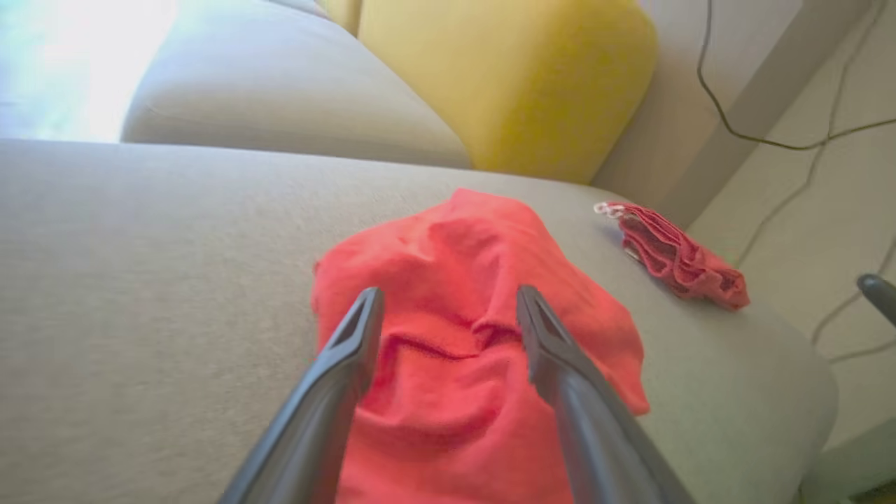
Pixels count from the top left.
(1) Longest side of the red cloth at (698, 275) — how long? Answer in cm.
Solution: 19.4 cm.
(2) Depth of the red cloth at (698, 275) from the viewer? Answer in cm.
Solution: 36.5 cm.
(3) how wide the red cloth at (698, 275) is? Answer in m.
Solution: 0.054 m.
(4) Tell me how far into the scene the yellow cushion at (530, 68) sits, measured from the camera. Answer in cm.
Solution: 62.8 cm.
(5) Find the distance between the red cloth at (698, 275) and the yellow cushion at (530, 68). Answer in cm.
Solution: 47.5 cm.
